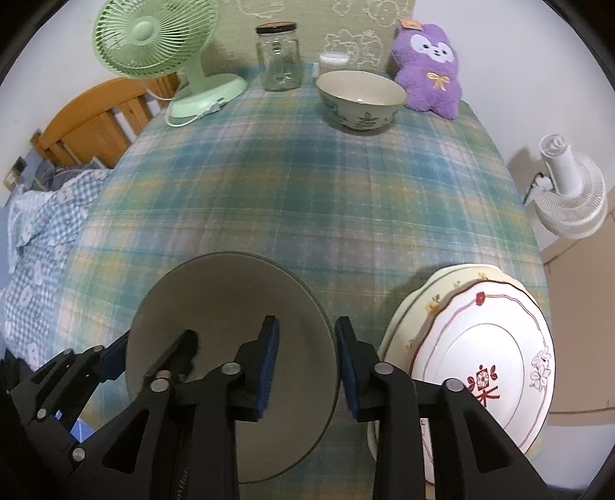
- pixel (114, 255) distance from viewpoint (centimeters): 23
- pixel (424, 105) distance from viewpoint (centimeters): 31
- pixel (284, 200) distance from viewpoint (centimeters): 25
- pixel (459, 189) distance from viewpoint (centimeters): 25
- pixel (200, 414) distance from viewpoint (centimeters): 5
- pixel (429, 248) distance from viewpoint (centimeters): 22
